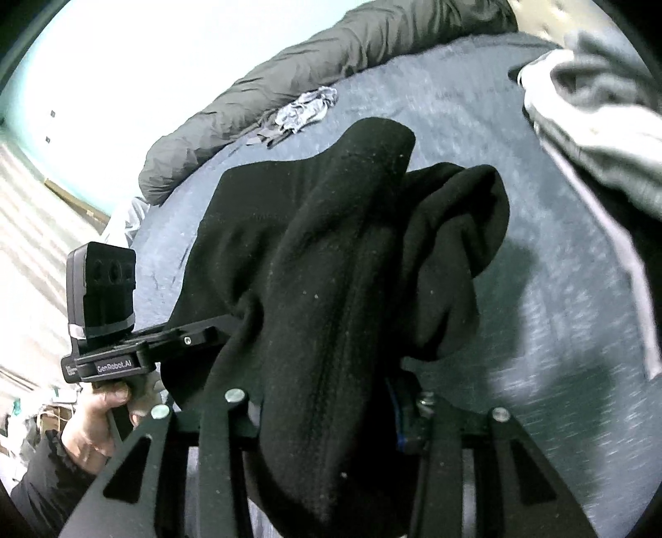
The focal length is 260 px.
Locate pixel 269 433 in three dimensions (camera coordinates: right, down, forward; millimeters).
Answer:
(-17, 42, 61)

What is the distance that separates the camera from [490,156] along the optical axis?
0.766ft

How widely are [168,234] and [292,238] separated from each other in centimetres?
85.8

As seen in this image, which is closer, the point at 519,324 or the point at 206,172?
the point at 519,324

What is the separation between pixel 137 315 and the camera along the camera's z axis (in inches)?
22.38

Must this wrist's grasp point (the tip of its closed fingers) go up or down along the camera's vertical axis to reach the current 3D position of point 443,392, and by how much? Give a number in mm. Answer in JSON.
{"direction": "down", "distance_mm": 43}

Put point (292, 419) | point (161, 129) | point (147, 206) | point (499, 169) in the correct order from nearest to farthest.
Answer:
point (292, 419) < point (499, 169) < point (161, 129) < point (147, 206)

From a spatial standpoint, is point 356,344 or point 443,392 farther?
point 443,392

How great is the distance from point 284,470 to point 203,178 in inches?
38.28

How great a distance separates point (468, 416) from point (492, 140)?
1.090 ft

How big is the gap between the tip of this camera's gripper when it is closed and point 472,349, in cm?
11.2

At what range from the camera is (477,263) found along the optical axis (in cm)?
10.7

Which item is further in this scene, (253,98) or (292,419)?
(253,98)

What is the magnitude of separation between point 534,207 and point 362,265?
0.720 ft

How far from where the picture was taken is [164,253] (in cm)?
65.1

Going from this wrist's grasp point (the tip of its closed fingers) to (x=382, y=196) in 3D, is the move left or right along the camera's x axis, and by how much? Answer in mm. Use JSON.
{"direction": "right", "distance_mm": 19}

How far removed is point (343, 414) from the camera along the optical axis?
64 millimetres

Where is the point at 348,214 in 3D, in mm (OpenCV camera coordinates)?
(6, -25, 88)

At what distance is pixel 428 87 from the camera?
14.99 inches

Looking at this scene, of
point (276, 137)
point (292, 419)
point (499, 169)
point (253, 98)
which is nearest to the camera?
point (292, 419)

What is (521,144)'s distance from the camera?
8.40 inches

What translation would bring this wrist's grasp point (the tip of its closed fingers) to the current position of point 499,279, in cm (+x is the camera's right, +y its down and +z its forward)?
(13.8, -4.1, 4.7)

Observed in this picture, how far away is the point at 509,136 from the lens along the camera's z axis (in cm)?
22.8

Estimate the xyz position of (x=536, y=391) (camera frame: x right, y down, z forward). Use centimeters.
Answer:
(14.1, 7.3, 11.9)

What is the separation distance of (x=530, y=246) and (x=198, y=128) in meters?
1.15

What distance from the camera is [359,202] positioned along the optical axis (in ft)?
0.29

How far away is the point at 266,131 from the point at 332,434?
823 millimetres
